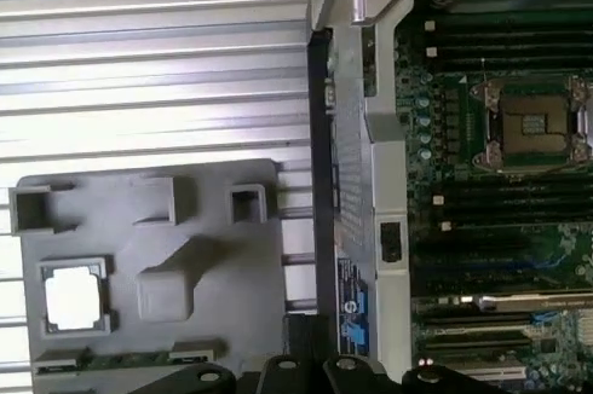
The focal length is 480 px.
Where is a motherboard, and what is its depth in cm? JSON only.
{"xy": [528, 110], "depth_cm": 38.1}
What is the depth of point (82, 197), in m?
0.39
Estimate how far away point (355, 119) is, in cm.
27.0
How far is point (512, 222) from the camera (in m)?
0.38
